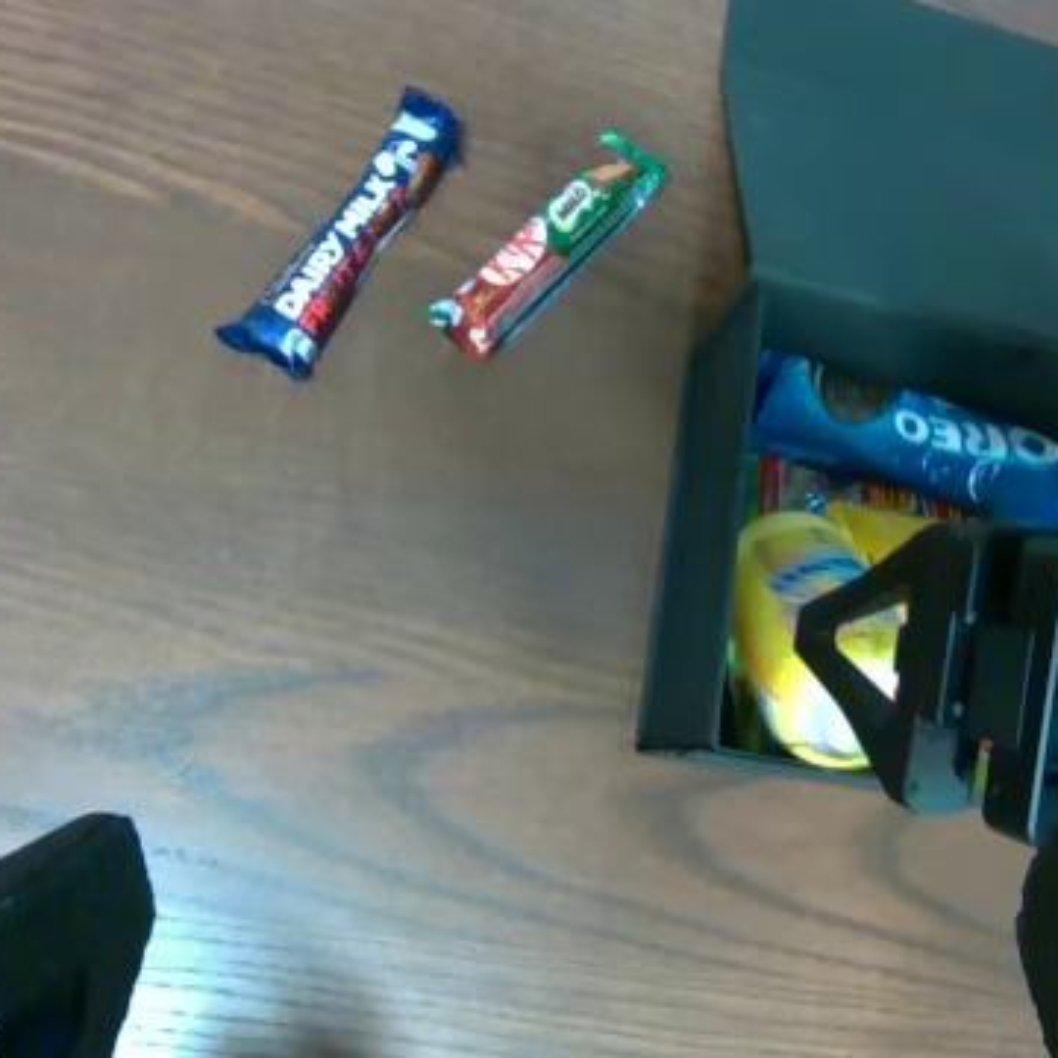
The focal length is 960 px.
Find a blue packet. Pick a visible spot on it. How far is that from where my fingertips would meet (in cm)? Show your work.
Where the fingertips would meet: at (568, 868), depth ≈ 9.5 cm
Blue packet: at (886, 436), depth ≈ 39.8 cm
Ahead = object depth - fingertip depth = 39.8 - 9.5 = 30.3 cm
Right of the fingertips ≈ 13.0 cm
Down from the fingertips ≈ -7.3 cm
Distance = √(ahead² + right² + down²) = √(30.3² + 13.0² + (-7.3)²) = 33.8 cm
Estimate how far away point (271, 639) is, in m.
0.373
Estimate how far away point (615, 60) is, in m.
0.468
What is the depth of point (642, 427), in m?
0.426
